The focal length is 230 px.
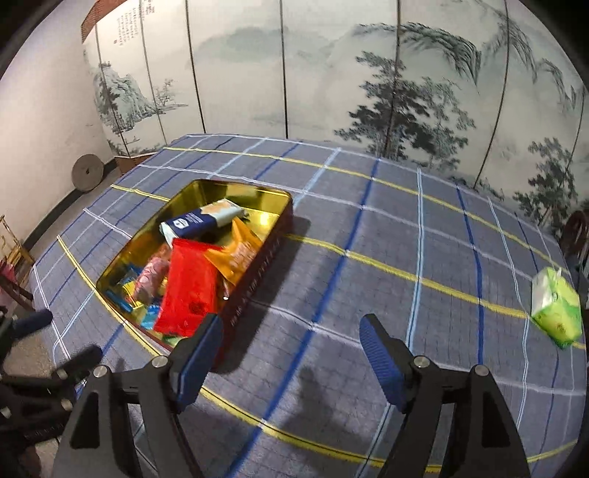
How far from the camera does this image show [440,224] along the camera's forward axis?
322 mm

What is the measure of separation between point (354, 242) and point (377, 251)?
3.4cm

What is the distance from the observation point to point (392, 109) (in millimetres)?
700

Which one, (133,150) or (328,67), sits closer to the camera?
(328,67)

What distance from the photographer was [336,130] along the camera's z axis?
89.7 cm

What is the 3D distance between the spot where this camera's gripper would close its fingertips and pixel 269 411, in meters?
0.109

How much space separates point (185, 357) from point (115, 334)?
0.234 meters

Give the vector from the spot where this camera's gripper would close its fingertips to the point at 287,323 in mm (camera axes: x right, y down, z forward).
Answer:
(-4, 34, 95)

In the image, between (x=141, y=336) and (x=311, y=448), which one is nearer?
(x=311, y=448)

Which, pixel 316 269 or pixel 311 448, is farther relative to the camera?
pixel 316 269

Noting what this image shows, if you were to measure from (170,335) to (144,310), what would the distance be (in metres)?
0.091

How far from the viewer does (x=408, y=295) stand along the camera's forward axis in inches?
9.43

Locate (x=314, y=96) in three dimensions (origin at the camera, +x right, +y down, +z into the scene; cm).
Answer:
(10.6, -70.0, 81.9)

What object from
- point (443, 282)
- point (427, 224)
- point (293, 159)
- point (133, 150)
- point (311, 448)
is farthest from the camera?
point (133, 150)

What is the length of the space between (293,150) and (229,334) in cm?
45.5

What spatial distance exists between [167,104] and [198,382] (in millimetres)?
1602

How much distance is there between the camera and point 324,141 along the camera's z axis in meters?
0.967

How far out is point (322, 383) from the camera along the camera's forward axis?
7.13 inches

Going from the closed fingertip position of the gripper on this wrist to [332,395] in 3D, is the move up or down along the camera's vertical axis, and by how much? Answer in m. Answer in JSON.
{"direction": "down", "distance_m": 0.090}

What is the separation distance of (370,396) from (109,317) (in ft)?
1.059

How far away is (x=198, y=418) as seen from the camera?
0.155 m

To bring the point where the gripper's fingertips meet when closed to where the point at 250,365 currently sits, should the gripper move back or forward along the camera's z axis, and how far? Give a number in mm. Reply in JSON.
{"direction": "forward", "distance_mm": 65}

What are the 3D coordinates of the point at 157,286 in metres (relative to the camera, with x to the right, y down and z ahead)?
(-0.137, 0.033, 0.203)

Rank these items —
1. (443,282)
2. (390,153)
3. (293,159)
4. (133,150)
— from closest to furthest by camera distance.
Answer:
(443,282)
(293,159)
(390,153)
(133,150)

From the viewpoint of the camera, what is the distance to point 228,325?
0.198 m

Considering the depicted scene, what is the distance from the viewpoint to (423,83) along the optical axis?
56.1 cm

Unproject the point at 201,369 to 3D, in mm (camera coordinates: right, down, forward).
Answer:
(-35, 46, 76)
